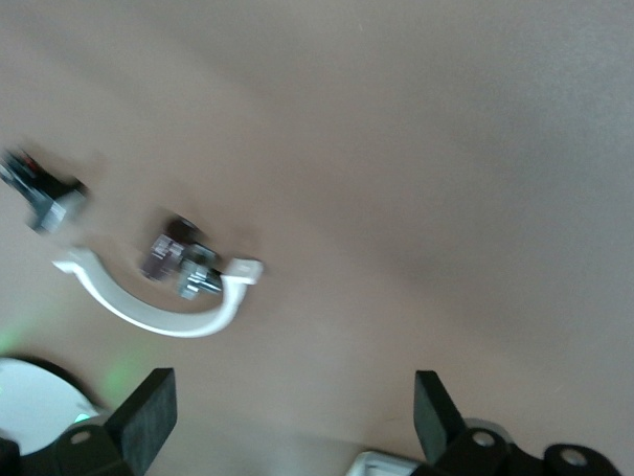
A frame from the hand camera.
Prompt: distance camera the surface at (x=40, y=2)
Response: 26.5 centimetres.

Prompt: Is the surface at (x=92, y=64) more in the foreground than the surface at (x=29, y=281)? Return a boolean.
Response: True

Prompt: The surface at (x=92, y=64) to the surface at (x=29, y=281), how far?
Response: 27.8 centimetres.

Prompt: how far away is the surface at (x=353, y=178) from the camera in this shot
Response: 30.2 centimetres.

Prompt: Looking at this photo, would you say the surface at (x=445, y=19) is nearer to the camera than the surface at (x=57, y=190)? Return a boolean.
Response: True

Prompt: If you measured straight from the surface at (x=57, y=190) to the surface at (x=353, y=178) with a ruler, what would you get?
Response: 24.5 centimetres.

Prompt: How far away from the viewer does the surface at (x=300, y=404) sit?
Response: 49.5 centimetres.

